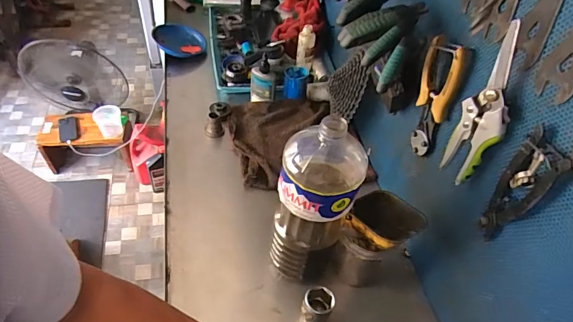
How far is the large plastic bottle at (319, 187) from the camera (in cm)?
56.2
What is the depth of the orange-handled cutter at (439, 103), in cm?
54.7
